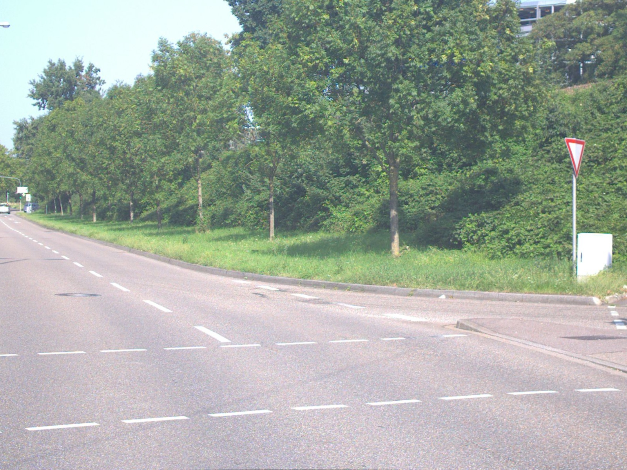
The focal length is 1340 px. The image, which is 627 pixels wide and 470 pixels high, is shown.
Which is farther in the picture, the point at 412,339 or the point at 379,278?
the point at 379,278

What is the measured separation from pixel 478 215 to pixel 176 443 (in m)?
27.6

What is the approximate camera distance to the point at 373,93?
3213cm

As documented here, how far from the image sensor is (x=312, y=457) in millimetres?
8609

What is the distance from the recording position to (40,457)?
27.8 feet

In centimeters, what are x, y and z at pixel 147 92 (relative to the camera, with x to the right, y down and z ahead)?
(-780, -667, 6309)

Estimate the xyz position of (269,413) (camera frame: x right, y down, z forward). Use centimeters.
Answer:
(-34, 137, 1043)

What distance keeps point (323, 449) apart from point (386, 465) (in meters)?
0.62

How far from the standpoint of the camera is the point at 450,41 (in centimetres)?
3075

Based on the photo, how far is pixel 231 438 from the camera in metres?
9.11

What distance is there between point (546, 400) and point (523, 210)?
22.4 metres

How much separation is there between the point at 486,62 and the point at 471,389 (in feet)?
66.8

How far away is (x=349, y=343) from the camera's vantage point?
15.9 meters

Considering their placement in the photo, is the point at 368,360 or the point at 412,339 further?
the point at 412,339

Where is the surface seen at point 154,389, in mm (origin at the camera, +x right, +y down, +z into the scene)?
(-1389, 1347, 11743)

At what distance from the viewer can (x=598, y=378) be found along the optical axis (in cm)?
1277

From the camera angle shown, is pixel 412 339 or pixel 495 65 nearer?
pixel 412 339

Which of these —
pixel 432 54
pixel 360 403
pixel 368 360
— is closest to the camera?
pixel 360 403

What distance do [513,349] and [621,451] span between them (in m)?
6.62

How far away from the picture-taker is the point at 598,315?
70.0ft

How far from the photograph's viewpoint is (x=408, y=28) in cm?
3144

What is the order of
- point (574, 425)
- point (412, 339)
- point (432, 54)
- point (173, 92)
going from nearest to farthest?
point (574, 425) → point (412, 339) → point (432, 54) → point (173, 92)

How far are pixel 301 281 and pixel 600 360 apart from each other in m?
16.4
